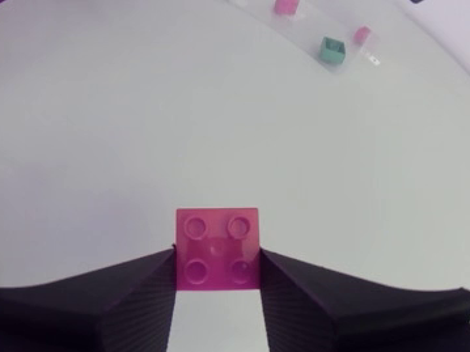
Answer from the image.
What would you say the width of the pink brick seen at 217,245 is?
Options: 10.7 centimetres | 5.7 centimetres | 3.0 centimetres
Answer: 3.0 centimetres
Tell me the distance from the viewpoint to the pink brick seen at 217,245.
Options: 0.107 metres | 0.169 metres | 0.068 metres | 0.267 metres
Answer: 0.107 metres
